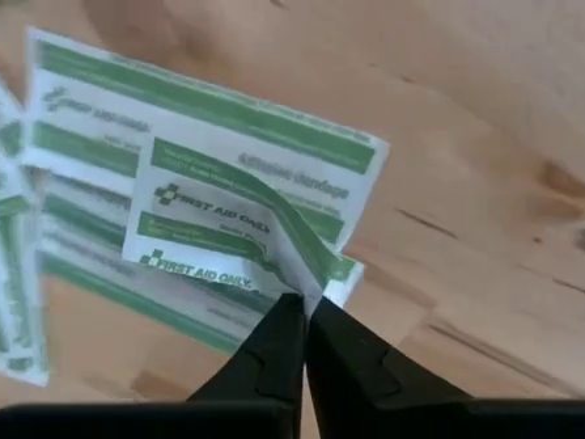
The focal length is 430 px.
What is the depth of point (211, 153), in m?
0.108
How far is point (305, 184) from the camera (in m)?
0.108
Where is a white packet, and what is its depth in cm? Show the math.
Position in the image: (104, 100)
Endpoints: (28, 95), (364, 202)
Size in pixels = √((364 − 28)² + (202 − 95)²) = 353 px
Physical size ≈ 9.0 cm
Depth = focal length × physical size ÷ size in pixels = 430 × 9.0 ÷ 353 = 11.0 cm
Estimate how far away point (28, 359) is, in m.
0.150
